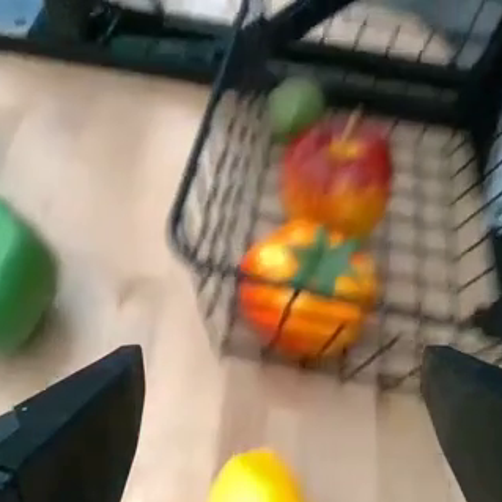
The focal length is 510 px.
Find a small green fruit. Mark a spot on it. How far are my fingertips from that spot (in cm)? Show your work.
Where the fingertips would meet: at (286, 377), depth: about 11.0 cm
Small green fruit: at (295, 109), depth: about 40.5 cm
Forward = object depth - fingertip depth = 40.5 - 11.0 = 29.5 cm
Right of the fingertips: about 3.5 cm
Down from the fingertips: about -16.2 cm
Distance = sqrt(forward^2 + right^2 + down^2) = sqrt(29.5^2 + 3.5^2 + (-16.2)^2) = 33.8 cm
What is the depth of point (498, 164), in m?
0.408
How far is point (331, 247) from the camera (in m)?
0.290
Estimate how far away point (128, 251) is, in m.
0.352
